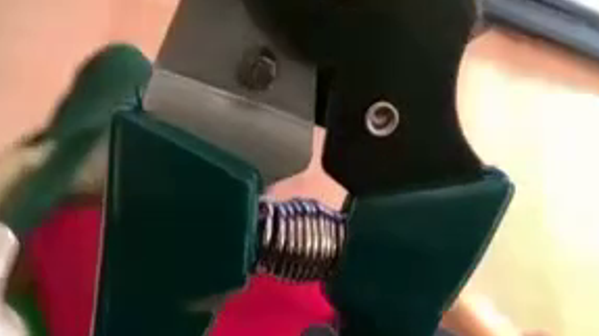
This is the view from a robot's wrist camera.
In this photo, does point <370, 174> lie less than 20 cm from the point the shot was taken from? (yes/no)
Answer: yes
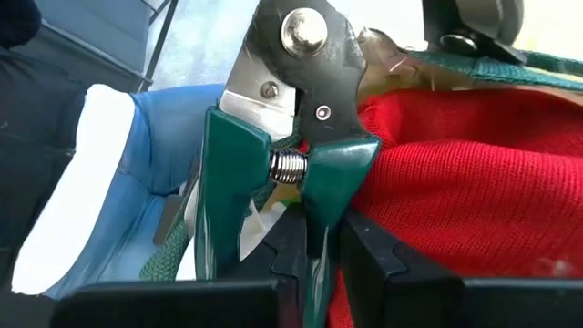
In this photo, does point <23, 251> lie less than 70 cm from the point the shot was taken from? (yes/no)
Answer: yes
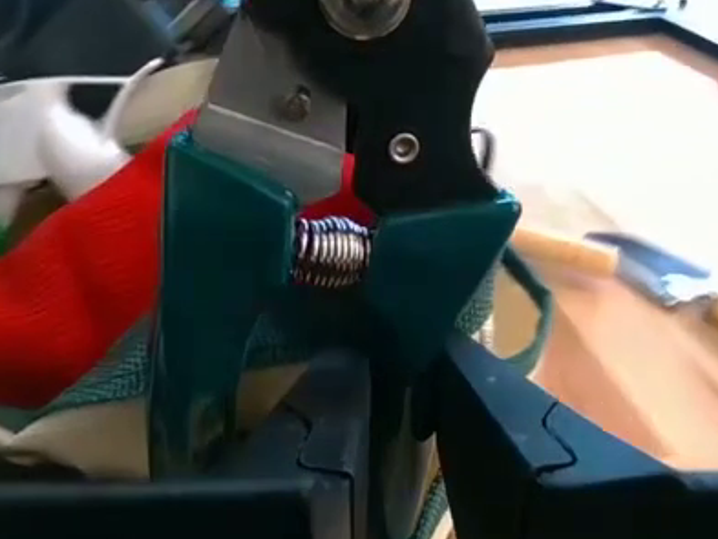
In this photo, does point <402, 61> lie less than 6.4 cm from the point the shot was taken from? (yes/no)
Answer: no
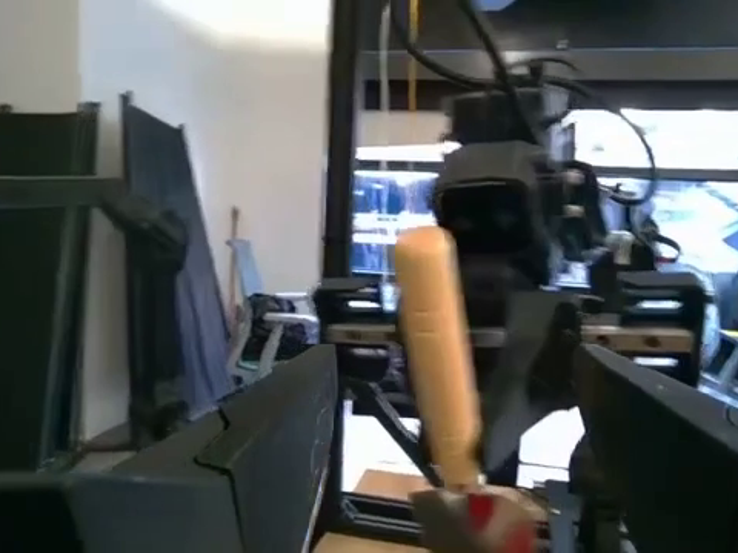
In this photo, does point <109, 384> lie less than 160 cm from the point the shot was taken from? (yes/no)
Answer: no
